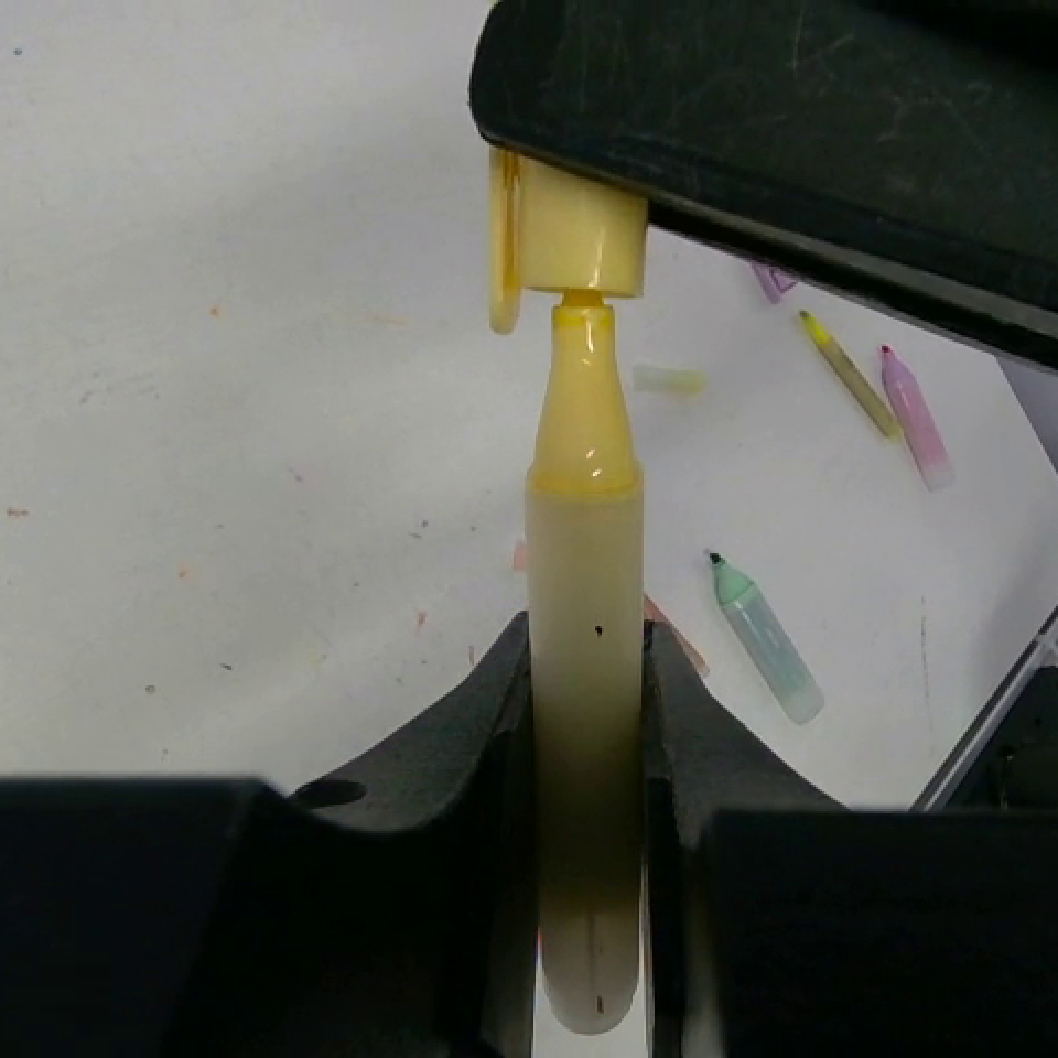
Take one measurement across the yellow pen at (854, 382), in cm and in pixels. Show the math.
Real size ~ 10.4 cm
Edges: (800, 312), (898, 437)
Size in the image = sqrt((898 - 800)**2 + (437 - 312)**2) = 159 px
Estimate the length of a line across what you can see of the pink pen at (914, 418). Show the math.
Real size ~ 10.3 cm
Edges: (883, 346), (944, 486)
Size in the image = sqrt((944 - 883)**2 + (486 - 346)**2) = 153 px
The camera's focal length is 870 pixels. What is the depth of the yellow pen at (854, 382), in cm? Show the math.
Depth = focal length * real size / size in the image = 870 * 10.4 / 159 = 56.9 cm
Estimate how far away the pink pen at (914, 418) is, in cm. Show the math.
Depth = focal length * real size / size in the image = 870 * 10.3 / 153 = 58.6 cm
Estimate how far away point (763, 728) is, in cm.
45.5
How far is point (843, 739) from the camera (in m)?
0.486
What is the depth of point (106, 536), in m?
0.309
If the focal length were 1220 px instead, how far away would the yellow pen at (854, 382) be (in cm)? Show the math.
Depth = focal length * real size / size in the image = 1220 * 10.4 / 159 = 79.8 cm
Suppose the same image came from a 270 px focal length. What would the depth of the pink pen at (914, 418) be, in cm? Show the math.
Depth = focal length * real size / size in the image = 270 * 10.3 / 153 = 18.2 cm
